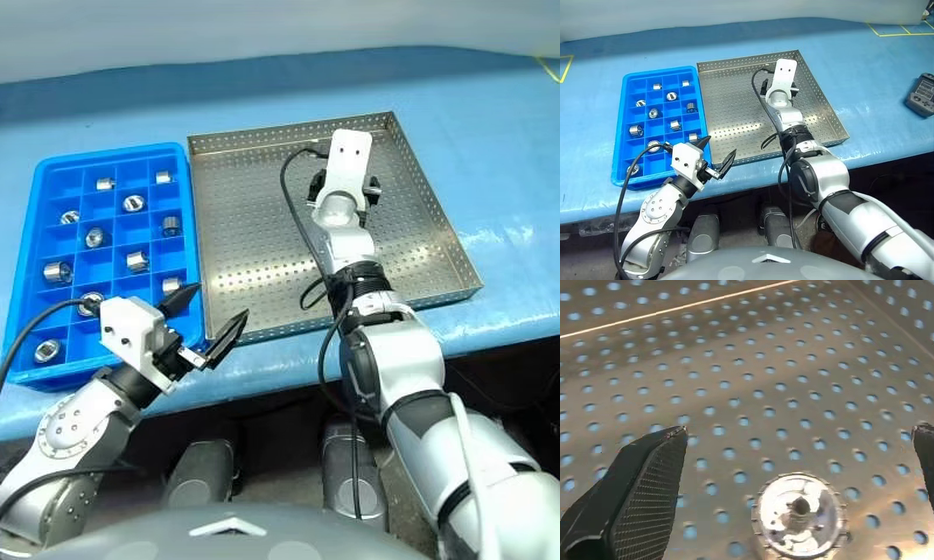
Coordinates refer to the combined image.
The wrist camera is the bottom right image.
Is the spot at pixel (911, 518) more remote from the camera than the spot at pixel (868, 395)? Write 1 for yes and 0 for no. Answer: 0
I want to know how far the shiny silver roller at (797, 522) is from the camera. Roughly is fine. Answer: Measured from the camera, the shiny silver roller at (797, 522) is 15 centimetres away.
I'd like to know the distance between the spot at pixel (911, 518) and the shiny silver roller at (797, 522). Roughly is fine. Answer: The 3D distance between the spot at pixel (911, 518) and the shiny silver roller at (797, 522) comes to 6 centimetres.
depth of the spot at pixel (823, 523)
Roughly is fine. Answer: The range from the camera to the spot at pixel (823, 523) is 15 centimetres.
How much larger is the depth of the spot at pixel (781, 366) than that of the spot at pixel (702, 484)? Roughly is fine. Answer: Taking the spot at pixel (702, 484) as the reference, the spot at pixel (781, 366) is farther away by 5 centimetres.
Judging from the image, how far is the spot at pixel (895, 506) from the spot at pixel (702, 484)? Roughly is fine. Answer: Straight-line distance, the spot at pixel (895, 506) to the spot at pixel (702, 484): 10 centimetres.
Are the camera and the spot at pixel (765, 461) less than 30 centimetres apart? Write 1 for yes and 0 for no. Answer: 1
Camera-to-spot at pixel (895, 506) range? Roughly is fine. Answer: The spot at pixel (895, 506) has a depth from the camera of 17 centimetres.
